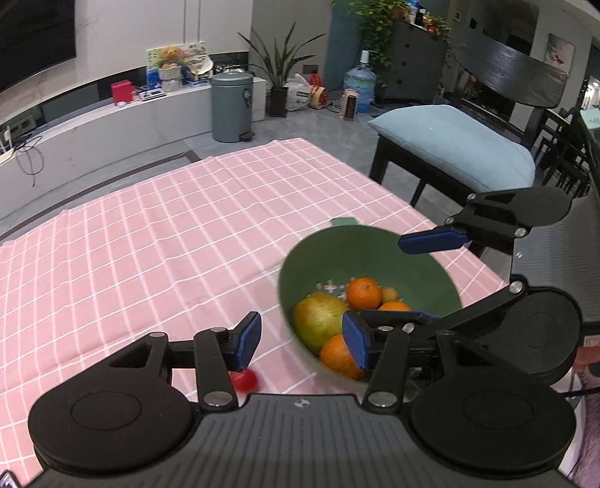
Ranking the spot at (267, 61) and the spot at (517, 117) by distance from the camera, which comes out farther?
The spot at (517, 117).
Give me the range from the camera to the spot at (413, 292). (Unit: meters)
Roughly 0.31 m.
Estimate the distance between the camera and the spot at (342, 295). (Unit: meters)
Roughly 0.34 m.
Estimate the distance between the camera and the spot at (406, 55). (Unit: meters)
Roughly 1.93 m.
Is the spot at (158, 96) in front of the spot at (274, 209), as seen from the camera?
No.
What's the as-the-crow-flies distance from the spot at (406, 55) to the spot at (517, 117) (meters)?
Roughly 1.69 m.
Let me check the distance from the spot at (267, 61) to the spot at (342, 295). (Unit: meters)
Roughly 1.80 m.
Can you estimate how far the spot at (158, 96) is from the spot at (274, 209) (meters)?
Roughly 1.34 m.
